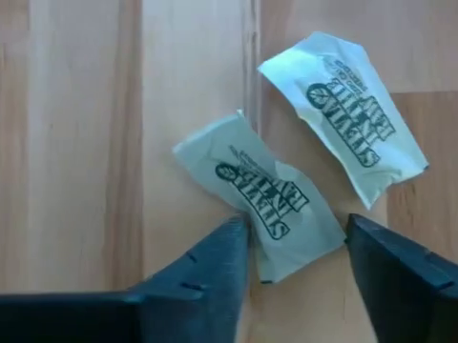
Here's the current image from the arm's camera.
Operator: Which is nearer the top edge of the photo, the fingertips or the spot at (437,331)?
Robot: the fingertips
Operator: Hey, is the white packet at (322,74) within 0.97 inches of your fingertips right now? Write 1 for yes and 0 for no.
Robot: 0
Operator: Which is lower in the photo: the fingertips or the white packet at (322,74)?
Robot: the fingertips
